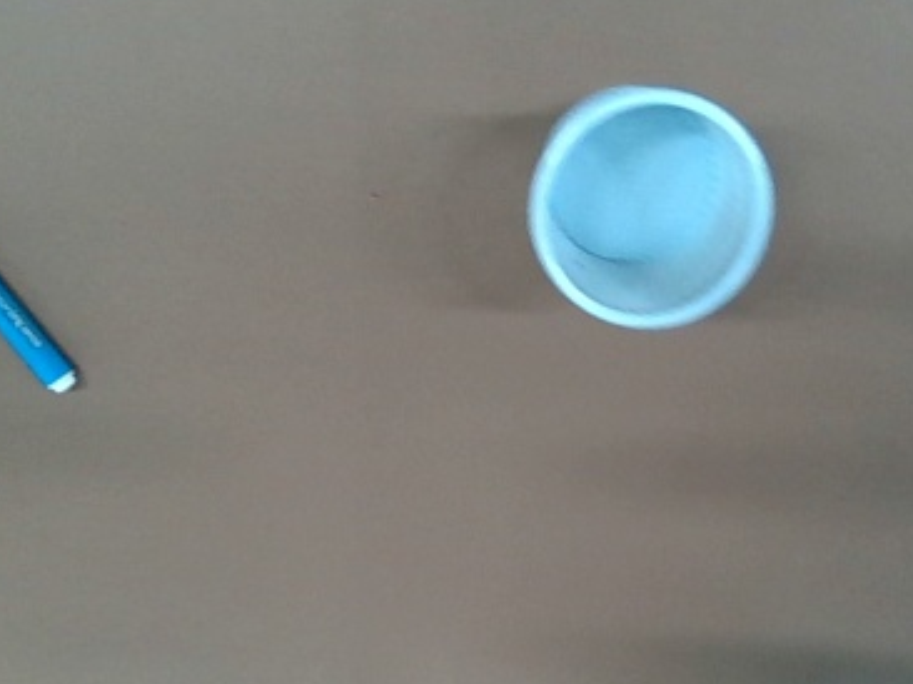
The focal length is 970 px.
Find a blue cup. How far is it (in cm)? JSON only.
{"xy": [654, 205], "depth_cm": 45.6}
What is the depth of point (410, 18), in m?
0.43
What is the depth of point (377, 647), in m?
0.57
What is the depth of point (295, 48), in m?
0.44
